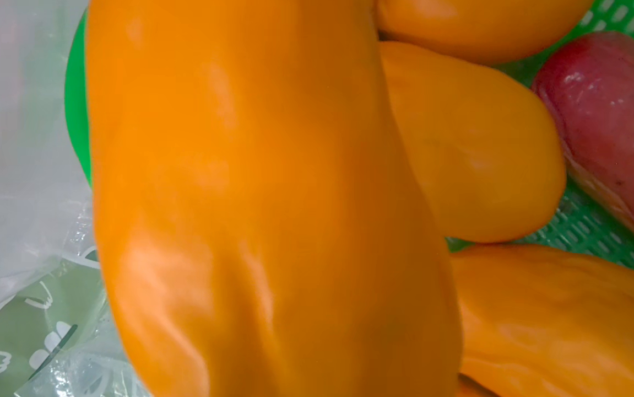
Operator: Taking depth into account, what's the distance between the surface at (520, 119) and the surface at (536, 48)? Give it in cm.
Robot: 4.7 centimeters
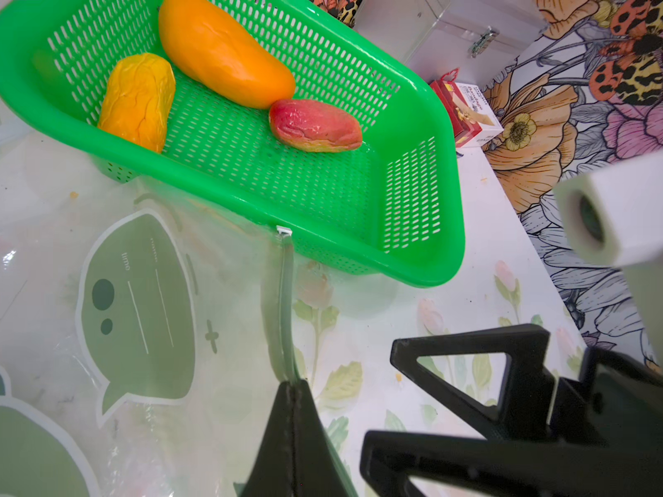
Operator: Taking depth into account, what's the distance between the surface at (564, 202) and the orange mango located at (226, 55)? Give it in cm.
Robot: 29.9 centimeters
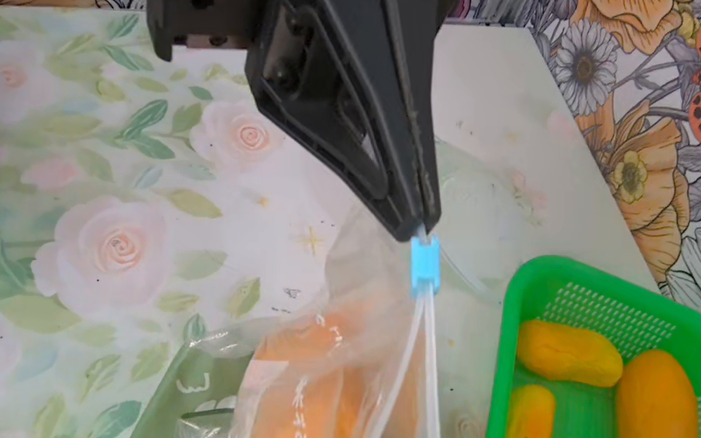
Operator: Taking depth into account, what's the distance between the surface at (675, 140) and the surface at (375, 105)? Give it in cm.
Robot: 59.3 centimeters
